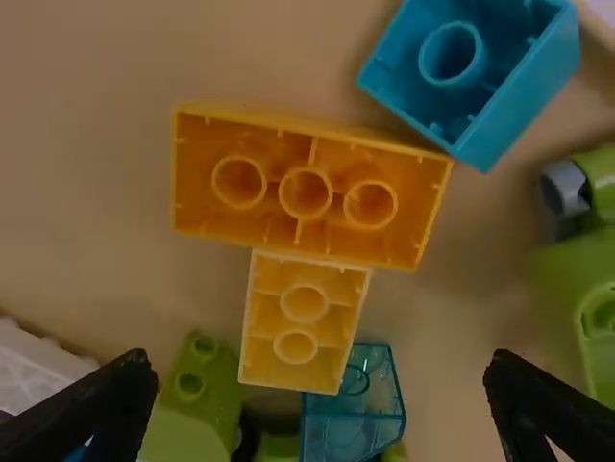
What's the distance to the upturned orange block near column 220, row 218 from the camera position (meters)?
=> 0.099 m
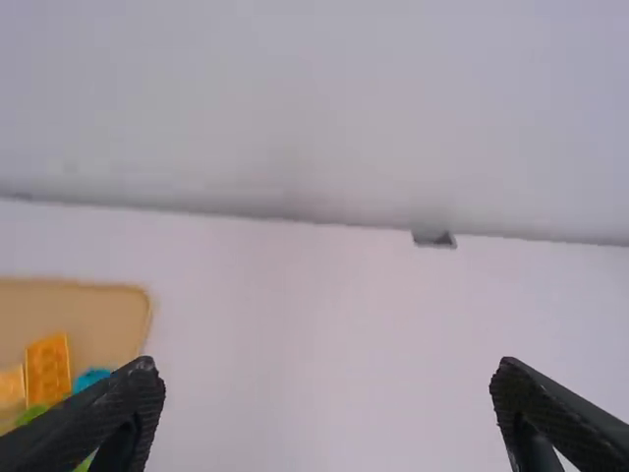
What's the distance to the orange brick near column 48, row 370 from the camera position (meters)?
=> 0.334 m
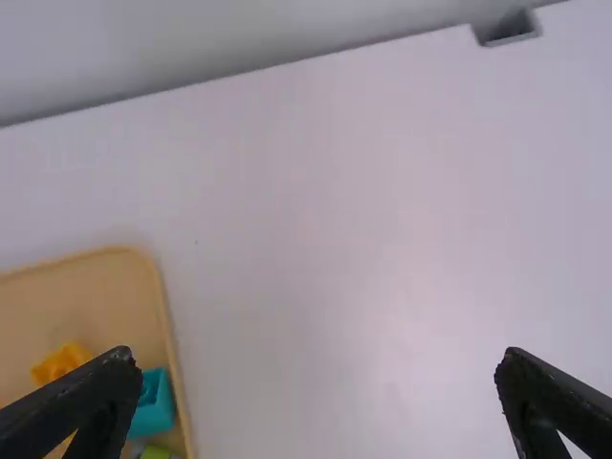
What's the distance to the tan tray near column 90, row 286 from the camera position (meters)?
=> 0.287 m
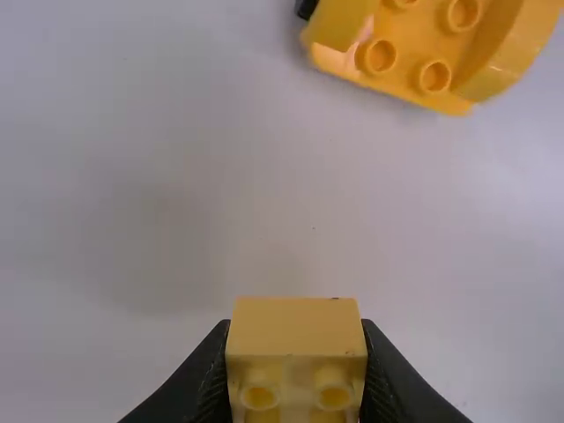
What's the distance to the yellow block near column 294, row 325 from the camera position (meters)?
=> 0.085 m
